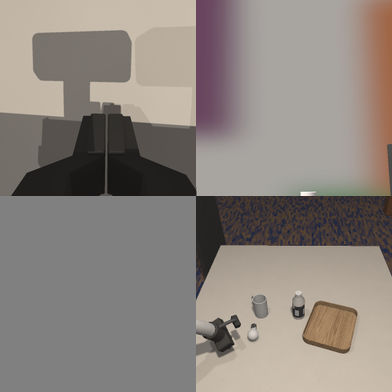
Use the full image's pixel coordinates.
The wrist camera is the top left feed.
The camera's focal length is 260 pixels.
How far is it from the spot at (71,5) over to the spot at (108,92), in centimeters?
Best guess: 5.2 centimeters.

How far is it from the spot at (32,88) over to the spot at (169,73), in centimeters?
Best guess: 8.1 centimeters.

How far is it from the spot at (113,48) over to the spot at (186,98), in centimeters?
Best guess: 4.6 centimeters.

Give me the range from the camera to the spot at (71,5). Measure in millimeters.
Roughly 144 millimeters from the viewpoint.

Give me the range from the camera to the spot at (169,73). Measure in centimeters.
Close to 13.3 centimeters.

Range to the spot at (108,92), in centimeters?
The depth is 14.5 centimeters.

